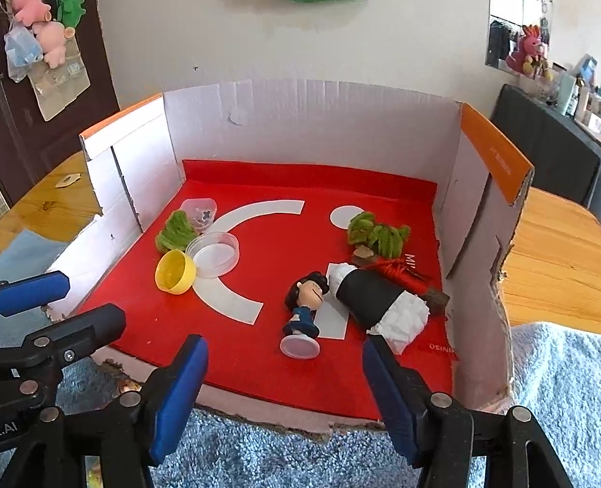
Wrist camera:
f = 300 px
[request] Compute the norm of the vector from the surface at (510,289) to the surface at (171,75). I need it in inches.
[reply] 59.0 in
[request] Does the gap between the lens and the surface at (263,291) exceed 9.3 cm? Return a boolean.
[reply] true
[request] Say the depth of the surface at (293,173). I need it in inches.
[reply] 10.9 in
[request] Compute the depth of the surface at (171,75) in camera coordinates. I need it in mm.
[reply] 1157 mm
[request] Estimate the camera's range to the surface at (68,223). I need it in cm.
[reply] 28.7 cm
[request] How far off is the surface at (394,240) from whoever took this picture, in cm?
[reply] 20.2 cm
